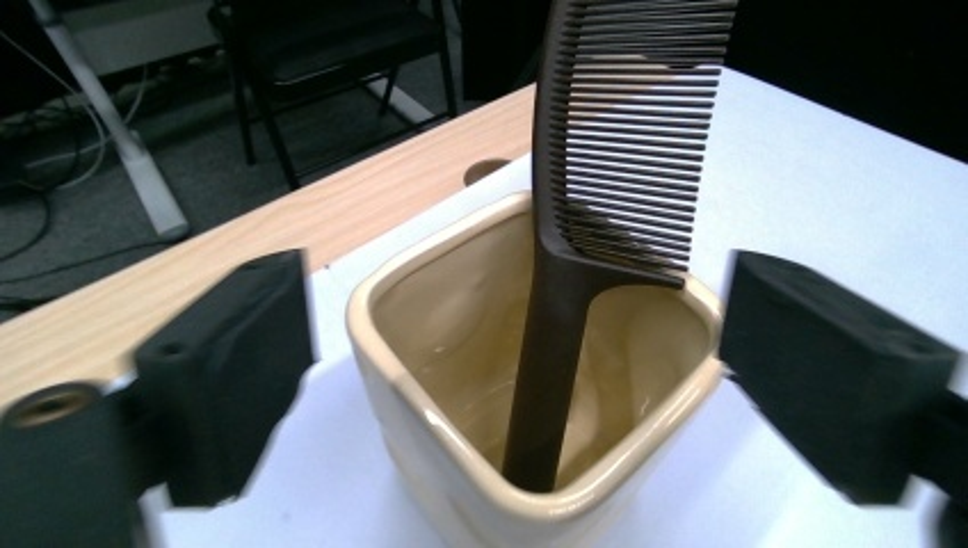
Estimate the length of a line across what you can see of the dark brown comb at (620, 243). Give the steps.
Actual span ≈ 4.1 cm
Endpoints: (534, 227), (687, 256)
Apparent span = √((687 − 534)² + (256 − 227)²) = 156 px
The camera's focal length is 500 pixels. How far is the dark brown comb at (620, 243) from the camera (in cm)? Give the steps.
Depth = focal length × actual span ÷ apparent span = 500 × 4.1 ÷ 156 = 13.1 cm
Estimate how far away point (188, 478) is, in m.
0.07
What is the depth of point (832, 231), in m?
0.31
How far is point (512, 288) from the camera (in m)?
0.19
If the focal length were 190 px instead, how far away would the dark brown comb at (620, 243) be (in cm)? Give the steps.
Depth = focal length × actual span ÷ apparent span = 190 × 4.1 ÷ 156 = 5.0 cm
